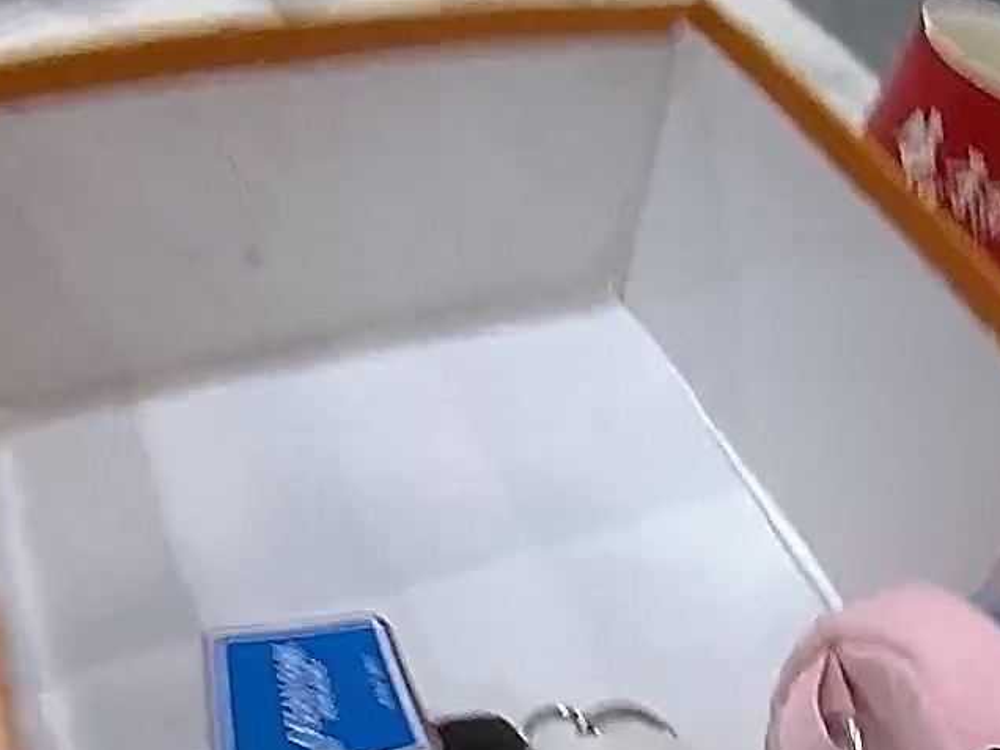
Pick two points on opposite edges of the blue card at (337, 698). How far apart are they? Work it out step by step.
Physical span ≈ 3.9 cm
Endpoints: (210, 720), (410, 686)
Span in pixels = sqrt((410 - 210)^2 + (720 - 686)^2) = 203 px
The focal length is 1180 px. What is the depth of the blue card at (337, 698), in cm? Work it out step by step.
Distance = focal length * physical span / span in pixels = 1180 * 3.9 / 203 = 22.7 cm
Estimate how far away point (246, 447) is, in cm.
32.7
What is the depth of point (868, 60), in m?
1.55
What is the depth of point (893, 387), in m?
0.30
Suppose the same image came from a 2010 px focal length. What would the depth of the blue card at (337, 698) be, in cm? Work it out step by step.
Distance = focal length * physical span / span in pixels = 2010 * 3.9 / 203 = 38.6 cm
